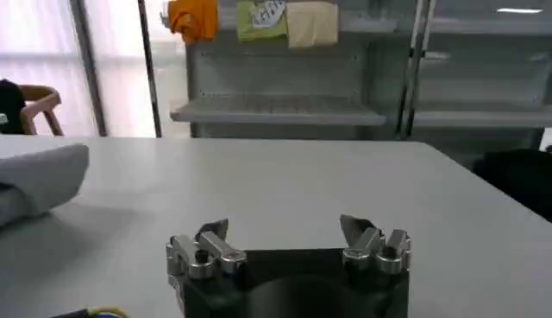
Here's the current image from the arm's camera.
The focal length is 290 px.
Camera-to-T-shirt at (39, 176) range? Measure in m.
0.331
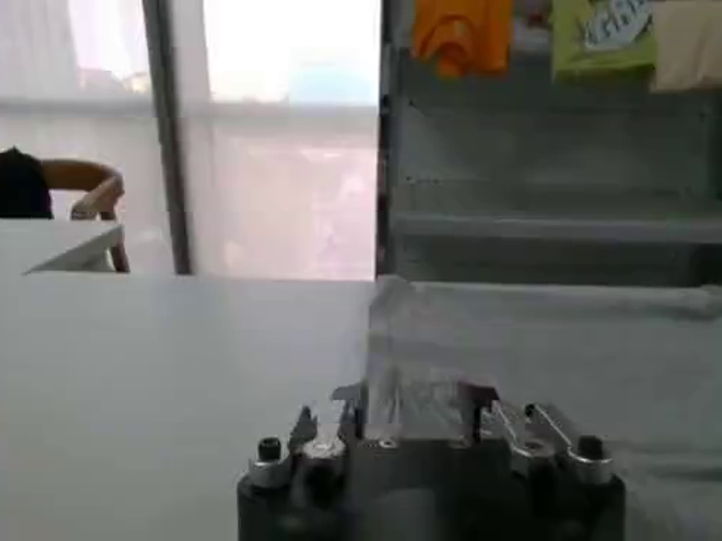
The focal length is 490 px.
Camera-to-shirt at (621, 368) range? Measure in m.
0.326
